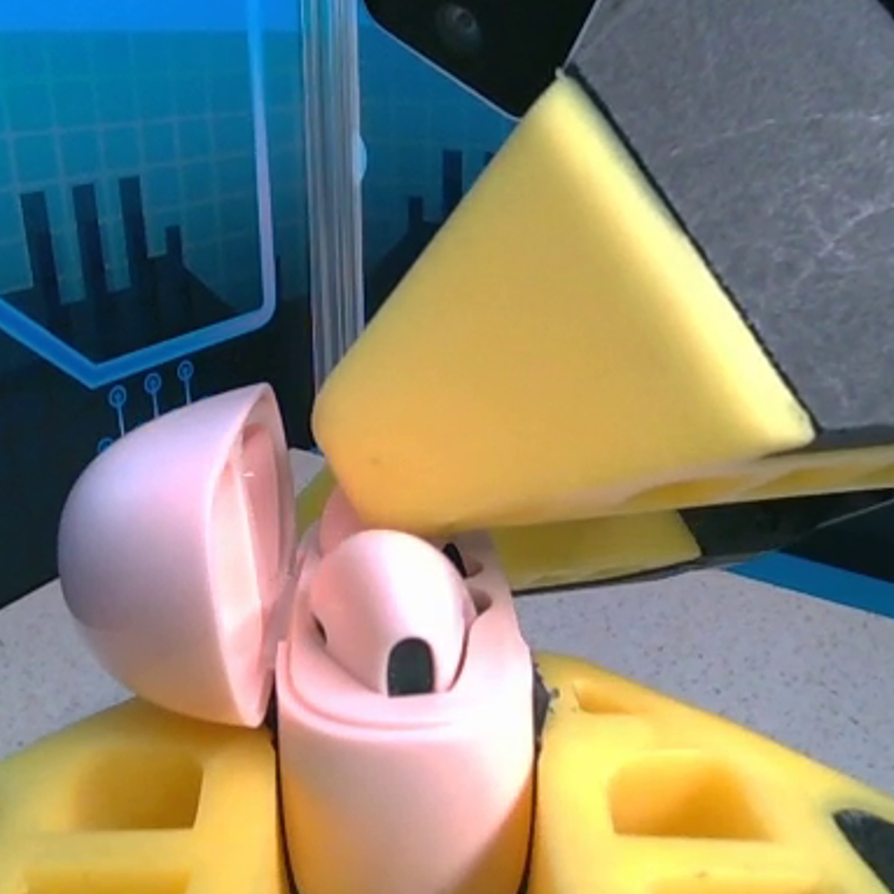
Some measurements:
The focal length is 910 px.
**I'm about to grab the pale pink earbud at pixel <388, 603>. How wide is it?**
The pale pink earbud at pixel <388, 603>: about 0.013 m.

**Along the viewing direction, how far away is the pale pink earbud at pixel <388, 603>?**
Maybe 0.068 m.

